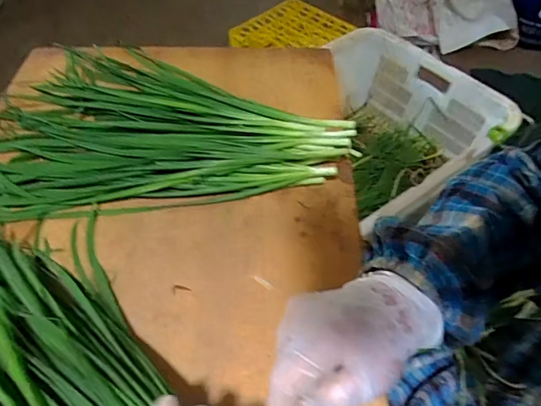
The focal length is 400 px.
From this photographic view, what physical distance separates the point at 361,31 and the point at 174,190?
786mm

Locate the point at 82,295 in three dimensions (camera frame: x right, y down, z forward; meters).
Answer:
(-0.165, 0.081, 0.335)

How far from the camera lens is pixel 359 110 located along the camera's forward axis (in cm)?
118.2

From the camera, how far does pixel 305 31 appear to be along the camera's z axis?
1249 mm

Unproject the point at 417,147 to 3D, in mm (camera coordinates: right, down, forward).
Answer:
(384, -147, 1079)

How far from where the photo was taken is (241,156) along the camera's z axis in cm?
41.5

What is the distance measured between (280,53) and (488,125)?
64.9 centimetres

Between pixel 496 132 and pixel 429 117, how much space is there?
0.821 ft

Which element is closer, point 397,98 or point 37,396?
point 37,396

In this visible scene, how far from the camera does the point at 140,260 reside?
0.373 metres

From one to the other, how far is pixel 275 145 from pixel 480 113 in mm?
753

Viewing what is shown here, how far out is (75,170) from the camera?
0.411 meters

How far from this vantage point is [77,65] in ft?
1.686

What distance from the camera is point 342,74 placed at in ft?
3.543

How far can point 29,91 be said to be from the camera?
0.491 meters

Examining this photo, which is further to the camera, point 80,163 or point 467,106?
point 467,106

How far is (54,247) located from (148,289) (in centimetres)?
10.9

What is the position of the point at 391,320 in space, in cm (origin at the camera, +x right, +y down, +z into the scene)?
(7.2, 7.1, 24.5)

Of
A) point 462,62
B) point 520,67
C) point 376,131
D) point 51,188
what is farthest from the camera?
point 520,67

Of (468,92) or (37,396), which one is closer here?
(37,396)

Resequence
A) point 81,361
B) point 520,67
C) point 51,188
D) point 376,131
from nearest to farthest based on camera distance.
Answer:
point 81,361
point 51,188
point 376,131
point 520,67

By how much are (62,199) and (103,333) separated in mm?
168

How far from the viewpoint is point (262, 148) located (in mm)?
424
